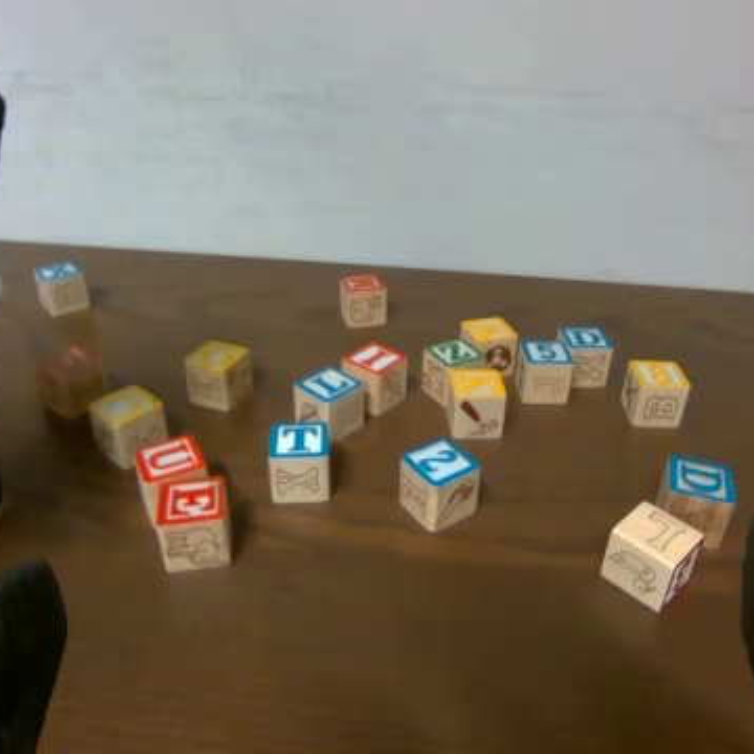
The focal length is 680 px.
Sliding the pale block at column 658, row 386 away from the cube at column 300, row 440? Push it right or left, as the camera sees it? right
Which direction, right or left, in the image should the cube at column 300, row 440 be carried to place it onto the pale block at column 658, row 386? right
